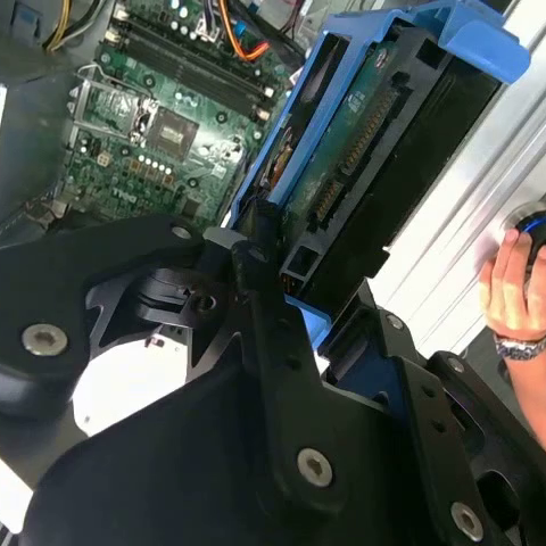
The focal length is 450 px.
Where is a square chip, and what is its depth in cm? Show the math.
Position in the image: (172, 135)
Edge pixels: (153, 125), (191, 142)
Size in pixels = √((191 − 153)² + (142 − 125)²) = 42 px
True size ≈ 4.0 cm
Distance = focal length × true size / size in pixels = 450 × 4.0 / 42 = 42.9 cm
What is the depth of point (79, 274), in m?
0.081
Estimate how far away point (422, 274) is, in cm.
55.0
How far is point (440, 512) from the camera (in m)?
0.066
